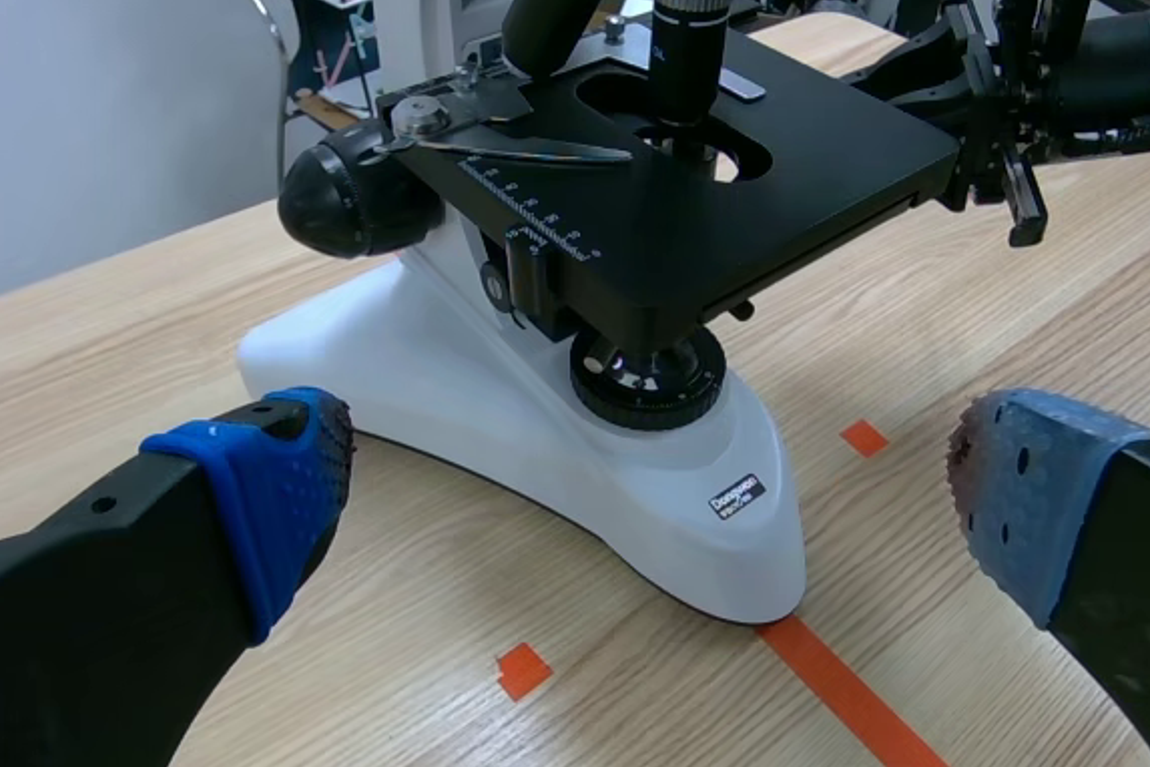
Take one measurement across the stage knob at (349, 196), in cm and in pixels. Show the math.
Real size ≈ 4.6 cm
Endpoints: (312, 147), (390, 249)
Size in the image = √((390 - 312)² + (249 - 147)²) = 128 px
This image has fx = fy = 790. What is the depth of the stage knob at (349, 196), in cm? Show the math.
Depth = focal length × real size / size in the image = 790 × 4.6 / 128 = 28.4 cm
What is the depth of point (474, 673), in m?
0.323
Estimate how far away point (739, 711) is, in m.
0.314
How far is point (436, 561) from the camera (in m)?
0.357
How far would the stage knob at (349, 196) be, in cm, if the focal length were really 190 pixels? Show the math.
Depth = focal length × real size / size in the image = 190 × 4.6 / 128 = 6.8 cm
